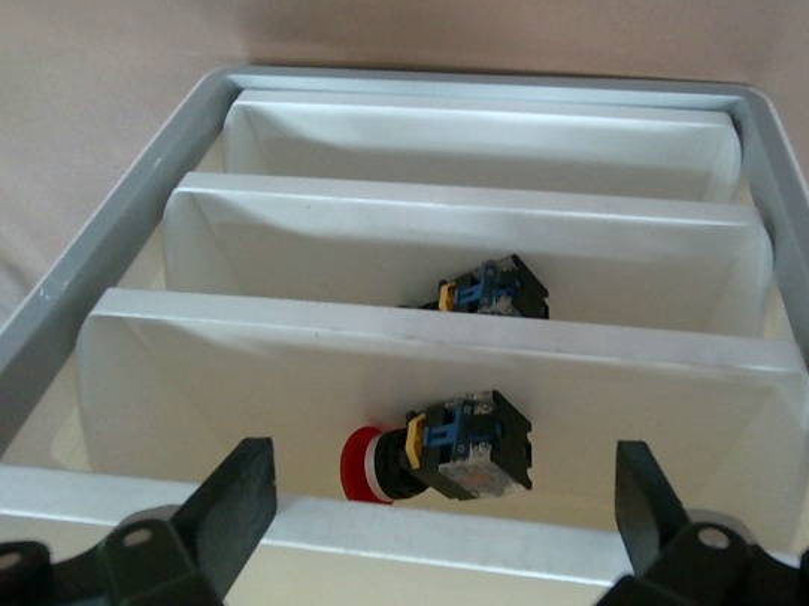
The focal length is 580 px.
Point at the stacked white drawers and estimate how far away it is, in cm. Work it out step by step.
Position in the image: (447, 338)
Endpoints: (78, 344), (799, 353)
Span in pixels = √((799 - 78)² + (353 - 344)²) = 721 px
True span ≈ 25.3 cm
Depth = focal length × true span / span in pixels = 580 × 25.3 / 721 = 20.4 cm
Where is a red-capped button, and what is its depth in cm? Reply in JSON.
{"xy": [432, 445], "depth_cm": 23.2}
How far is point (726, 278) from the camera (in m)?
0.251
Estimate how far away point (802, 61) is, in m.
0.269
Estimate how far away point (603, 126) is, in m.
0.283
